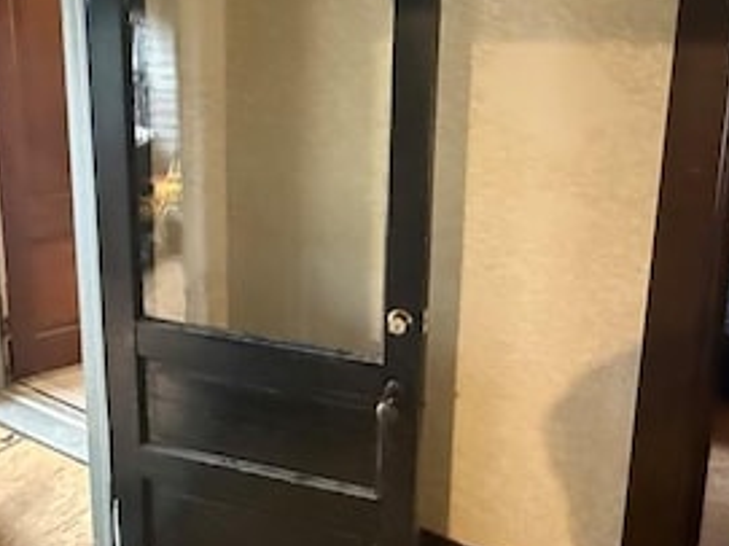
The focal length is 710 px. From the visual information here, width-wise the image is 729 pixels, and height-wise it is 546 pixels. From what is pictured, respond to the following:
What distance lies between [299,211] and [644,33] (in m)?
1.07

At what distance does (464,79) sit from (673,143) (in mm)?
541

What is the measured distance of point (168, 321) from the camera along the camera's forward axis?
1950mm

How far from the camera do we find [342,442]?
6.06ft

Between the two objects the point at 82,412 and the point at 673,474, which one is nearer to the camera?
the point at 673,474

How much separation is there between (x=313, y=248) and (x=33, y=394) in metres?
2.01

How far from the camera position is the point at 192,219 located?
2119 mm

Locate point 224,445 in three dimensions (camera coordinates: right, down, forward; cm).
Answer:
(-35, 42, 198)

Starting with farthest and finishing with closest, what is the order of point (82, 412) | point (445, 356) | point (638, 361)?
point (82, 412), point (445, 356), point (638, 361)

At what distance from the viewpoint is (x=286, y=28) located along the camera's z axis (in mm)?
1955

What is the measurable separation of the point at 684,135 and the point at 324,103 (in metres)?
0.96

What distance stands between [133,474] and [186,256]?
23.4 inches

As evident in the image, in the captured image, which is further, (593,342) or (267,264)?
(267,264)

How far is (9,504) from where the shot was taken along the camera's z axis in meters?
2.83

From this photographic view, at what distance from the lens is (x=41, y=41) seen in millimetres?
3203

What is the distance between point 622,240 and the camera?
1659mm

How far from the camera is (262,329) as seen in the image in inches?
84.7

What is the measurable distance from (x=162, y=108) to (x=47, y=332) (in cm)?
202

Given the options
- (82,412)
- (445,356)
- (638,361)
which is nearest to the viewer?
(638,361)

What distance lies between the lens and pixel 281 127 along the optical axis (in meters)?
2.05

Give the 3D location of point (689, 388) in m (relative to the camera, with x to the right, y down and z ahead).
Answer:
(0.77, 0.26, 1.67)

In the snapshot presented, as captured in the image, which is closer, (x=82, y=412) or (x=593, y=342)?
(x=593, y=342)

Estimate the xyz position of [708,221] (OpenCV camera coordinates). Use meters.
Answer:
(0.77, -0.12, 1.52)
